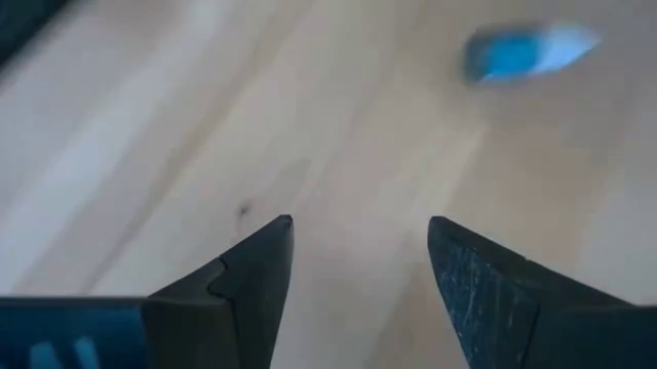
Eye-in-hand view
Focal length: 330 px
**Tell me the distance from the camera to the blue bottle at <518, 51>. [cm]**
12.7cm

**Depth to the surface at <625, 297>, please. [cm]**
11.7cm

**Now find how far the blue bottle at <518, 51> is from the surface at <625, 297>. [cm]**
9.7cm

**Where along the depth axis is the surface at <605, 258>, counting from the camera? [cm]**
12.1cm

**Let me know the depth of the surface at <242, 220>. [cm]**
12.6cm

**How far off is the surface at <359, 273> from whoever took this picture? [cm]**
12.0cm

